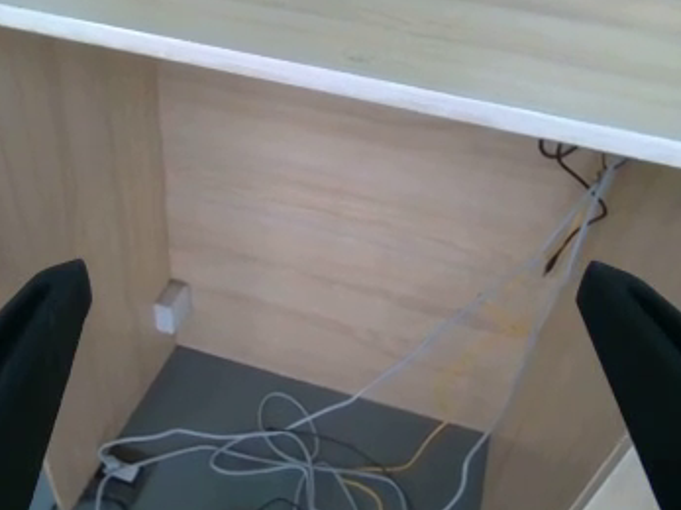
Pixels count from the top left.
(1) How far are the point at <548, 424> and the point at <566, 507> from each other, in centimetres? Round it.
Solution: About 18 centimetres
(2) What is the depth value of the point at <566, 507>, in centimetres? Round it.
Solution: About 76 centimetres
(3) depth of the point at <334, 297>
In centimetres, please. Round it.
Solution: About 123 centimetres
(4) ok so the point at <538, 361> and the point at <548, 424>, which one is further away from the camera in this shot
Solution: The point at <538, 361>
